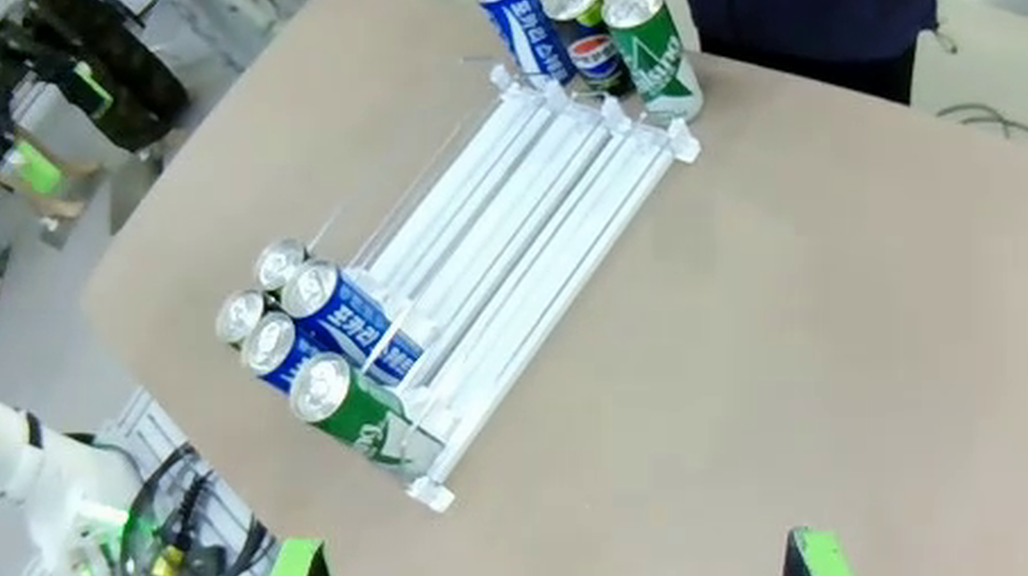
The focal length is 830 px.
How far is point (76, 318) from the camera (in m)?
2.668
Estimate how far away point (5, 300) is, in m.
3.014
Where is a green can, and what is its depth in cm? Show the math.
Pixel: (341, 402)
Endpoints: (350, 442), (382, 387)
Apparent span = sqrt((382 - 350)^2 + (442 - 387)^2) = 64 px
True span ≈ 4.6 cm
Distance = focal length * true span / apparent span = 830 * 4.6 / 64 = 59.7 cm
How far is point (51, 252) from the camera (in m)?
2.997
